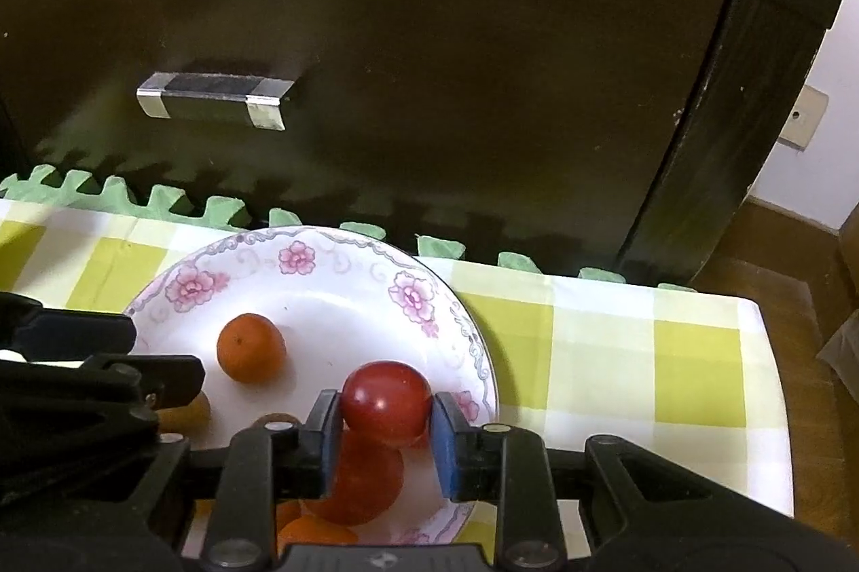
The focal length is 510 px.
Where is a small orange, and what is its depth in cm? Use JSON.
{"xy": [251, 348], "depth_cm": 21.8}
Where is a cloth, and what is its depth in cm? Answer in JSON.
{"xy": [616, 358], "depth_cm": 23.4}
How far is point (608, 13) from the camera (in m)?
0.162
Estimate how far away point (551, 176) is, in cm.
23.2
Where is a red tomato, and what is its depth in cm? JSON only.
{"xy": [386, 402], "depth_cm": 14.5}
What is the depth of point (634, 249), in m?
0.247
